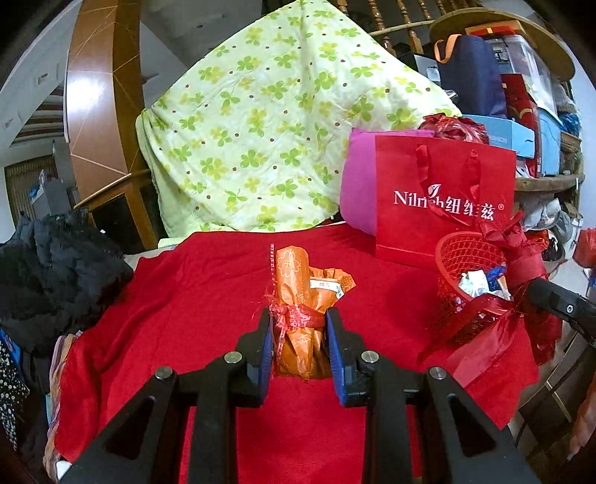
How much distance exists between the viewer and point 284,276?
4.52 inches

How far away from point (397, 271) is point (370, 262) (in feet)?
0.271

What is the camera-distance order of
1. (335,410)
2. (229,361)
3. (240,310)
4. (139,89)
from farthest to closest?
1. (139,89)
2. (240,310)
3. (335,410)
4. (229,361)

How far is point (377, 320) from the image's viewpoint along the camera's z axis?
1.393 feet

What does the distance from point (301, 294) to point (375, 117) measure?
0.835 metres

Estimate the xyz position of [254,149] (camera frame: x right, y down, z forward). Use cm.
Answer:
(-20.8, -51.8, 102.0)

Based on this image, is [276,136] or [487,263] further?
[276,136]

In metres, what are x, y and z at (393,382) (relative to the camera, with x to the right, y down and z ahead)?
(0.032, 0.043, 0.064)

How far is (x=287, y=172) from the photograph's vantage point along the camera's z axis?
106.4 cm

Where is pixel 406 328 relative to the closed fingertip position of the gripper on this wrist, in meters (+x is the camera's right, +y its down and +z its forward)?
(0.207, 0.105, 0.255)

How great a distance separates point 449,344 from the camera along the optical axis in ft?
1.066

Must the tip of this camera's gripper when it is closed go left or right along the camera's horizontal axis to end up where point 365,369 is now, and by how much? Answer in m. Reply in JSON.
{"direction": "right", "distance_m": 0.025}

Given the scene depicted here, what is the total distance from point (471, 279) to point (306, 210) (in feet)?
2.611

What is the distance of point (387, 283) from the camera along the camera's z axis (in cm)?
51.5

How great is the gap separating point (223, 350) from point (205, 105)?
1106 millimetres

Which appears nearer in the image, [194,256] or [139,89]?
[194,256]

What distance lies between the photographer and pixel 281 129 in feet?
3.290

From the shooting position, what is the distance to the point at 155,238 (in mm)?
987

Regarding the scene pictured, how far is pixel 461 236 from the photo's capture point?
383 millimetres

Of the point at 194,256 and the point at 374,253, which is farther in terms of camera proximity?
the point at 194,256

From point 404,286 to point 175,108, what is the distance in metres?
1.276

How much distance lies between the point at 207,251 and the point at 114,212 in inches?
24.78

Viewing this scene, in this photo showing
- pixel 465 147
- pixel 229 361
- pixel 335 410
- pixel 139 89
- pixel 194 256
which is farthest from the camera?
pixel 139 89

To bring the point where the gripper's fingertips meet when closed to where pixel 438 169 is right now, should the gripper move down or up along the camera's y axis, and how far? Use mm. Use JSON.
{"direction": "up", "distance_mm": 225}

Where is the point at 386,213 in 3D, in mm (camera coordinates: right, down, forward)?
(223, -107, 540)

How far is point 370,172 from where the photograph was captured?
0.651 metres

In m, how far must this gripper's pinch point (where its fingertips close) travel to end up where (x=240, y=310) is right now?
0.438
